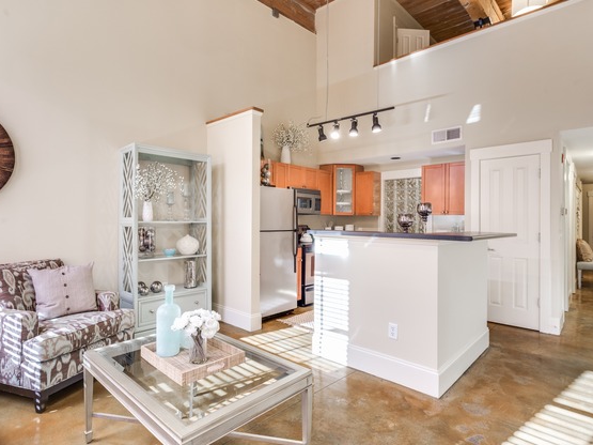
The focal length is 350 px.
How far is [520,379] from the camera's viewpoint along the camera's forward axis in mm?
2907

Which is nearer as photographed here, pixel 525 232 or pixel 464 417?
pixel 464 417

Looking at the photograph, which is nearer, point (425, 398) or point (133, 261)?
point (425, 398)

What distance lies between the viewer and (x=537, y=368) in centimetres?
314

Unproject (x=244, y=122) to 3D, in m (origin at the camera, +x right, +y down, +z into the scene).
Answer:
(-0.61, -1.16, 4.09)

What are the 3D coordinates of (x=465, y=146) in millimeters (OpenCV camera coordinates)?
(2245, -1020, 4799)

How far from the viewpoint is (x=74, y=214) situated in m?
3.44

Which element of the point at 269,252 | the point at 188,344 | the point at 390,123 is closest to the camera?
the point at 188,344

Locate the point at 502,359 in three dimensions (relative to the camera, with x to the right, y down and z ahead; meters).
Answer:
(1.88, 1.26, 3.31)

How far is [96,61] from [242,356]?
3.43 metres

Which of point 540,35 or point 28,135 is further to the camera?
point 540,35

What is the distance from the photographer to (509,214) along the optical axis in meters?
4.39

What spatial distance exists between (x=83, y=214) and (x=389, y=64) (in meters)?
4.73

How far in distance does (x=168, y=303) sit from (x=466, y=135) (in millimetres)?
4356

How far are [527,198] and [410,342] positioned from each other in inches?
105

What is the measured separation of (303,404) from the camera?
1.85m

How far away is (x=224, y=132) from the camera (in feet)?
14.3

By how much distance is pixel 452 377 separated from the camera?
278 cm

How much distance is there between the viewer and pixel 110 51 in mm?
3721

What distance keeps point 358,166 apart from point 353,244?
365cm

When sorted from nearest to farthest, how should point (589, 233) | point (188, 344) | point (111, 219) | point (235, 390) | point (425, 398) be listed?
point (235, 390)
point (188, 344)
point (425, 398)
point (111, 219)
point (589, 233)

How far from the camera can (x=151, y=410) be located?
144cm

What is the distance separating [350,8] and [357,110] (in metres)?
1.78
